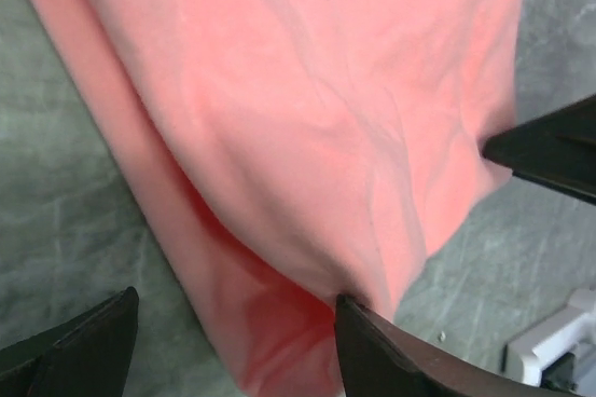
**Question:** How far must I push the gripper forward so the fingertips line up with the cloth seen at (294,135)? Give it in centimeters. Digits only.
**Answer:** 4.6

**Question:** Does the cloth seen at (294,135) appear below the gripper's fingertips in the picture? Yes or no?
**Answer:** no

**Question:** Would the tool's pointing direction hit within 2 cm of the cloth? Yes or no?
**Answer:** no

